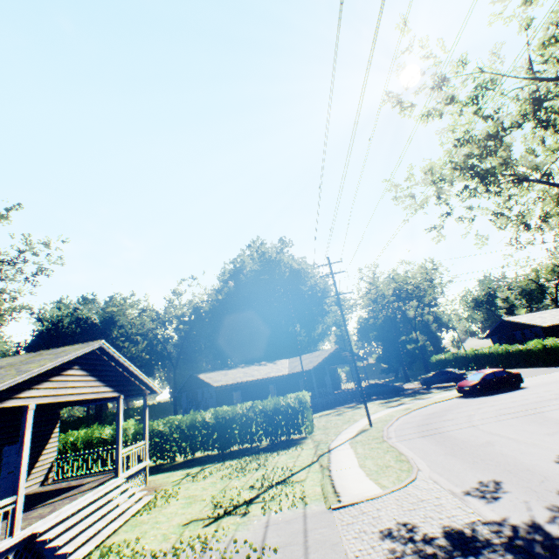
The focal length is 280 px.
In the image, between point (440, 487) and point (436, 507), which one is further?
point (440, 487)

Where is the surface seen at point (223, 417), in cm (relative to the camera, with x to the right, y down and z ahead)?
(-381, 930, 1889)

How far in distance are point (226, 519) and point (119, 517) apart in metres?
4.52

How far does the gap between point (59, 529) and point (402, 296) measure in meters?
46.1

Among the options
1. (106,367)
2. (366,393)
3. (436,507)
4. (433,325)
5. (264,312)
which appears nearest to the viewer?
(436,507)

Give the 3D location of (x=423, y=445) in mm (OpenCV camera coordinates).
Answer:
(6494, 7481, 12633)

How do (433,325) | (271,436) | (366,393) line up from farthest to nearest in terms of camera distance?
(433,325), (366,393), (271,436)

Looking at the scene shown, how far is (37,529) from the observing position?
821 cm

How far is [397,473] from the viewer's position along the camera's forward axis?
9711 mm

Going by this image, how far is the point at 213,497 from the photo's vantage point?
10812 mm

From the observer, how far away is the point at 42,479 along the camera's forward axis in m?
14.1

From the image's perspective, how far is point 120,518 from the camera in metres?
10.1

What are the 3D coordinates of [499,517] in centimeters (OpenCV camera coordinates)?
(504, 546, 641)

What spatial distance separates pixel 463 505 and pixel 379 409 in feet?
58.1

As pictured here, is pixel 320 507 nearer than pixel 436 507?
No

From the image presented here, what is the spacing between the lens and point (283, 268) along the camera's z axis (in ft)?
183

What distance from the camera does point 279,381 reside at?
116 ft

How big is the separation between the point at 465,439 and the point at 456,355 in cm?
4446

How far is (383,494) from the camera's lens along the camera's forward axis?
843 centimetres

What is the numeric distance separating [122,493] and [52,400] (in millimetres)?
5627

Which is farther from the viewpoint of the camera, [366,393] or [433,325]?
[433,325]

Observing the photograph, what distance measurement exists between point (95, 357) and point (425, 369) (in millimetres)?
61420

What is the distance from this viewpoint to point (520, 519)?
6.21 meters
